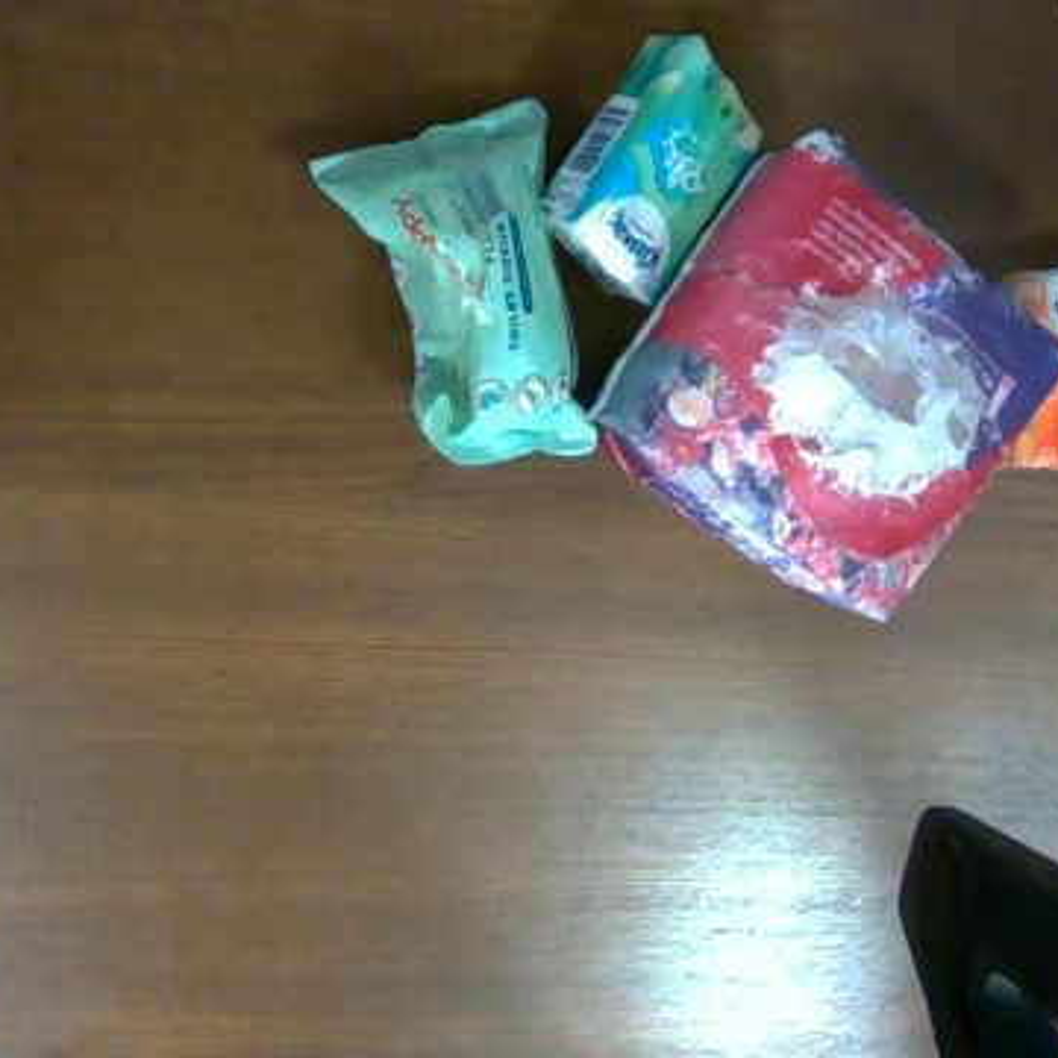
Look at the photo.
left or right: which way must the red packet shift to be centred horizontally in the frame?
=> left
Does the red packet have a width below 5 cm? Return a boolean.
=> False
